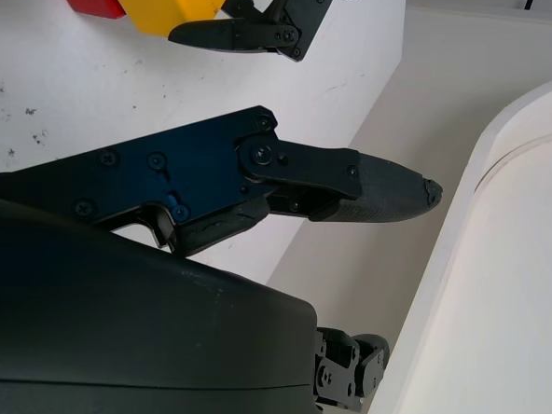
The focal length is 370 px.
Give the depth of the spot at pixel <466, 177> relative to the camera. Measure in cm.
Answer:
84.0 cm.
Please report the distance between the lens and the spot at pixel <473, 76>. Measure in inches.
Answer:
45.8 in.
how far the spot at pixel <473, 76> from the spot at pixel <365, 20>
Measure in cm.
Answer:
67.6 cm.
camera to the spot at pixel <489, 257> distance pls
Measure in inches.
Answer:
36.0 in.
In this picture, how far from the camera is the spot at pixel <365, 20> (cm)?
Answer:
68.4 cm.
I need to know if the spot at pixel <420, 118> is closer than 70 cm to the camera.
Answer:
No.
